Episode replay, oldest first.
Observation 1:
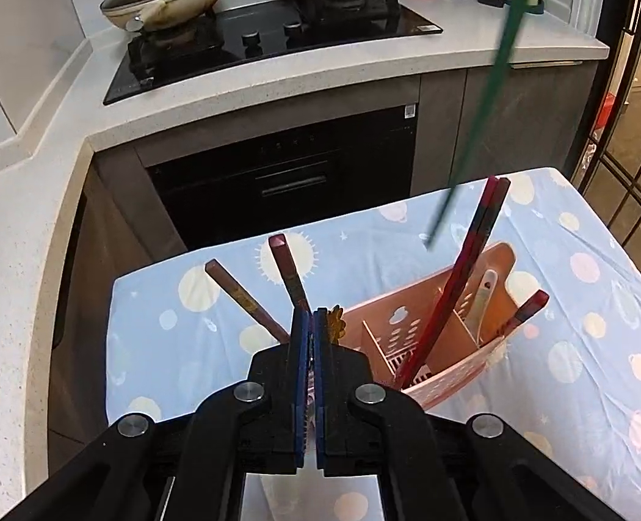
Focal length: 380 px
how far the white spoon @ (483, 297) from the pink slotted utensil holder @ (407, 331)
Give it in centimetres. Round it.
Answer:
roughly 7 centimetres
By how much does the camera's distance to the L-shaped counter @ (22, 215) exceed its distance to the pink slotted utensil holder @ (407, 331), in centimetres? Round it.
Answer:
roughly 15 centimetres
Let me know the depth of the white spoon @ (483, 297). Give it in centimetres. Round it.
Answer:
roughly 30 centimetres
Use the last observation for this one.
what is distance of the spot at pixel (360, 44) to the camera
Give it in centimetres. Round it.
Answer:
roughly 67 centimetres
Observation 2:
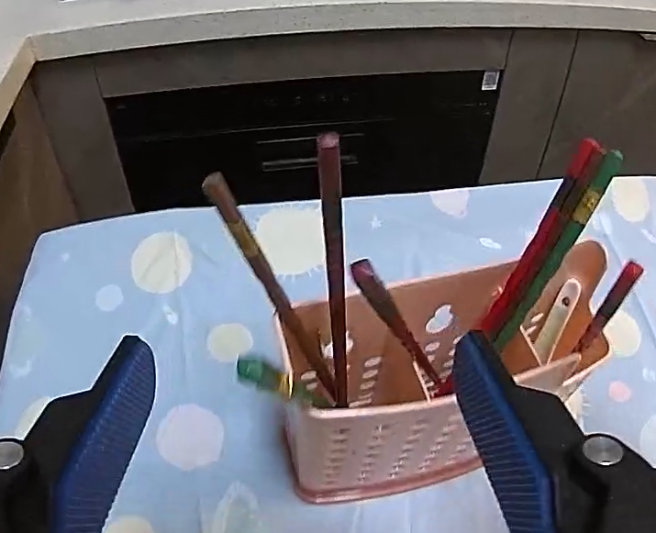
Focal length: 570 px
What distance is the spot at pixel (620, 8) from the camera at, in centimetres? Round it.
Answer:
roughly 71 centimetres
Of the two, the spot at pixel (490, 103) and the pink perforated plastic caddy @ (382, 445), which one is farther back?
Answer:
the spot at pixel (490, 103)
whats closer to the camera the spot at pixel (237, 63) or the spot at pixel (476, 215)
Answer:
the spot at pixel (476, 215)
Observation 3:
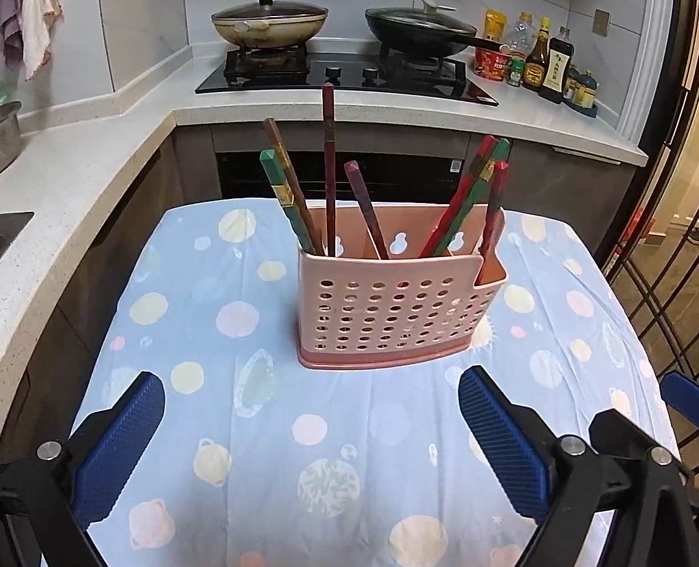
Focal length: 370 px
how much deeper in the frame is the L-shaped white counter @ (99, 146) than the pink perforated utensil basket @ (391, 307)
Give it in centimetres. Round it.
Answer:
roughly 23 centimetres
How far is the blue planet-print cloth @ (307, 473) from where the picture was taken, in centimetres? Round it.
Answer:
roughly 27 centimetres
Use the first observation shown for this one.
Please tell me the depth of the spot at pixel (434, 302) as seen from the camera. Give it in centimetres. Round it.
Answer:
roughly 28 centimetres
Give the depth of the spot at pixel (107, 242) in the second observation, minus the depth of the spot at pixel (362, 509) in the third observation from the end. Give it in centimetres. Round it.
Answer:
17 centimetres
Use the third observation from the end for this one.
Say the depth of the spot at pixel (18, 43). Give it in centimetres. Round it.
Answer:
roughly 49 centimetres
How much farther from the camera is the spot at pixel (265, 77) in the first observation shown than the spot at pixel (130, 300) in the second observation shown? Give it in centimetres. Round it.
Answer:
18 centimetres
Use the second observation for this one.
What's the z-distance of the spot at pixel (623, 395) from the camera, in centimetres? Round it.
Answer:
roughly 39 centimetres
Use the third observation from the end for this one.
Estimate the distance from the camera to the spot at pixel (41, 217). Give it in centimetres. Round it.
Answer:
roughly 45 centimetres
